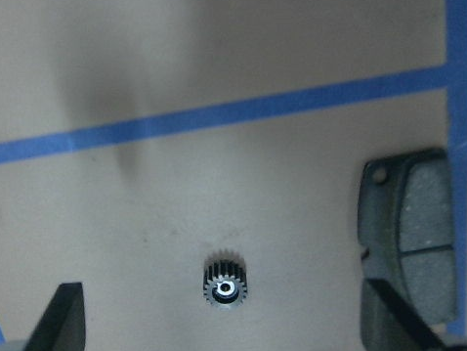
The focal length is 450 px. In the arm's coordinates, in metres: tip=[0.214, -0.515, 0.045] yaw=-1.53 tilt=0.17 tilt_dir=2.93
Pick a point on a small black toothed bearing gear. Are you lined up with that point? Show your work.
Small black toothed bearing gear: pixel (224, 275)
Spot straight below the gripper: (216, 214)
Offset right in the image ≈ 0.004 m
Offset up in the image ≈ -0.029 m
Image right, in the arm's axes = (cos(yaw), sin(yaw)) = (cos(-1.53), sin(-1.53)) = (0.041, -0.999)
Image up, in the arm's axes = (-sin(yaw), cos(yaw)) = (0.999, 0.041)
Move = offset right * image right + offset up * image up = 0.004 * (0.041, -0.999) + (-0.029) * (0.999, 0.041) = (-0.029, -0.005) m
Target = tip + move = (0.214, -0.515) + (-0.029, -0.005) = (0.185, -0.520) m
Length of the move = sqrt((-0.029)^2 + (-0.005)^2) = 0.029 m
Lined up (within 0.02 m)? 0.029 >= 0.02, so no
